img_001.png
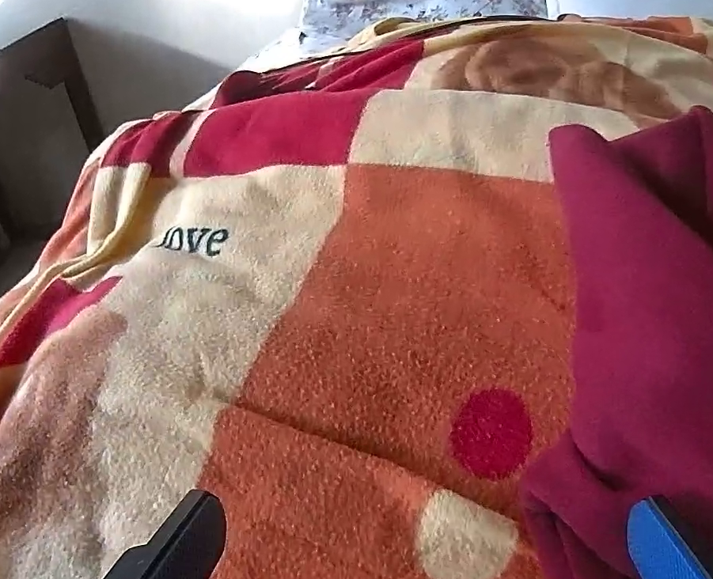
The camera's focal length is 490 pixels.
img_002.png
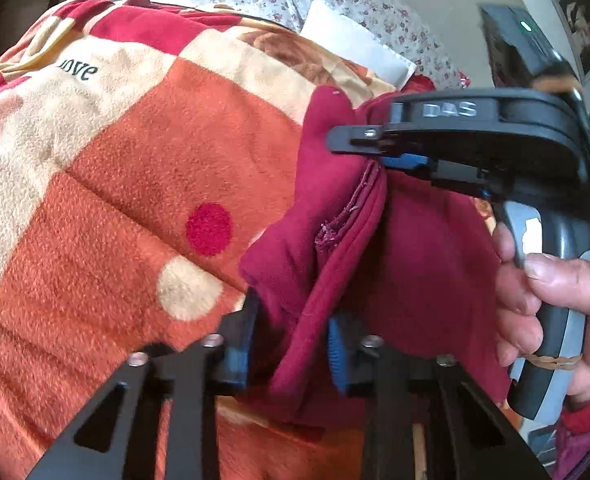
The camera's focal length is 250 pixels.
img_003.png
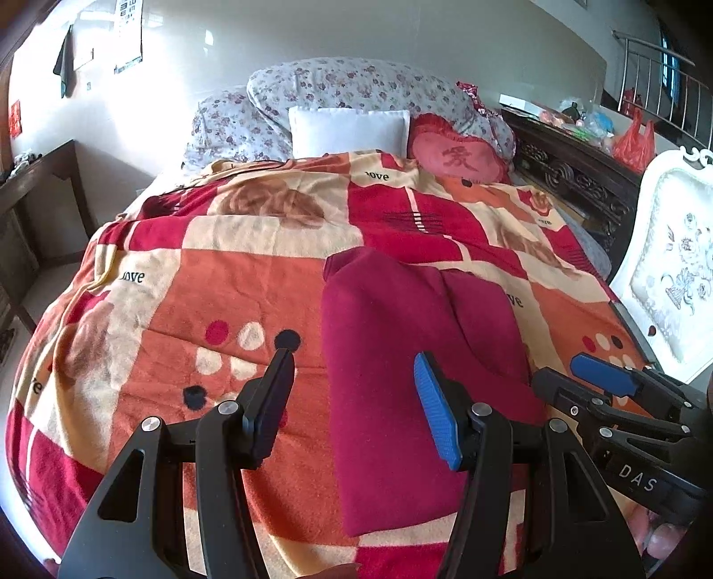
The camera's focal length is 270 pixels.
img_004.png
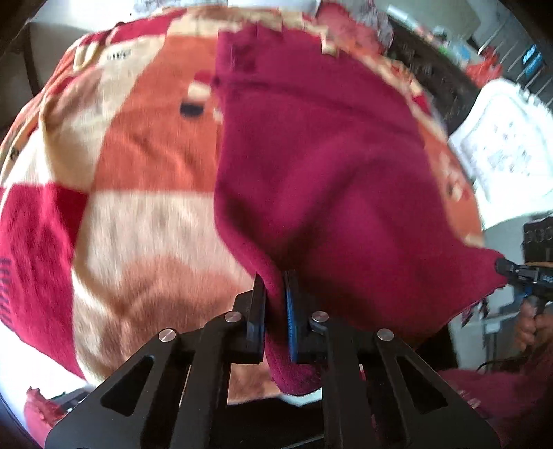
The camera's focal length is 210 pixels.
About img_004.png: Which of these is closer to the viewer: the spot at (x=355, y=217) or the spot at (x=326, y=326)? The spot at (x=326, y=326)
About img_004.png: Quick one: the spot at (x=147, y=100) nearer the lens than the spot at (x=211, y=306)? No
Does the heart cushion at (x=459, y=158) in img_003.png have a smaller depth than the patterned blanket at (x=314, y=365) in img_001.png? No
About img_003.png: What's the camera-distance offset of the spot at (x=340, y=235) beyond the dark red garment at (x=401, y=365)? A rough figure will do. 6 inches
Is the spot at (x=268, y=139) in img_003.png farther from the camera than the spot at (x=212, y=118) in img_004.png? Yes
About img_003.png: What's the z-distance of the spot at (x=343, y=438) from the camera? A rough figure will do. 7 inches
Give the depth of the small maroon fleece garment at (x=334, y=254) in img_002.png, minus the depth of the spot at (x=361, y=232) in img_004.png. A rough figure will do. -3 inches
